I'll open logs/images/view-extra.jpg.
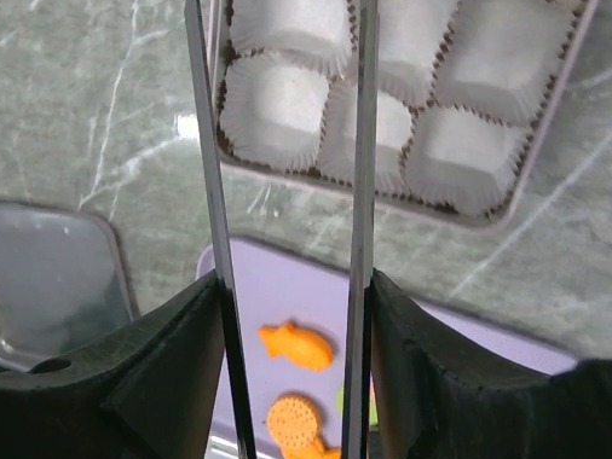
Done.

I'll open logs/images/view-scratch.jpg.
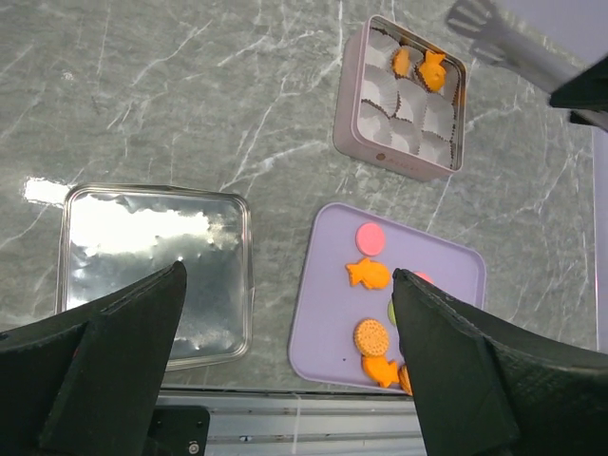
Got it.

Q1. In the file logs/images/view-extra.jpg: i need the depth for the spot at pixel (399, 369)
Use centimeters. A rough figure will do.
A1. 9 centimeters

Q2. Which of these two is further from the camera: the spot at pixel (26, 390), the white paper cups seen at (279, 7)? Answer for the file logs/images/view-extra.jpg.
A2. the white paper cups seen at (279, 7)

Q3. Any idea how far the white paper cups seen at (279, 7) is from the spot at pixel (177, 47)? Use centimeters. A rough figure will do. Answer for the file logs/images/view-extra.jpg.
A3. 9 centimeters

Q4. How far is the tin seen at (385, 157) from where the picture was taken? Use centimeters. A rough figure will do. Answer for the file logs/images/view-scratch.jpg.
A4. 50 centimeters

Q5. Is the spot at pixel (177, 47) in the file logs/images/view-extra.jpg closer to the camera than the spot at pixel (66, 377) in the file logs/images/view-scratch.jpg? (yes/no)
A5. no

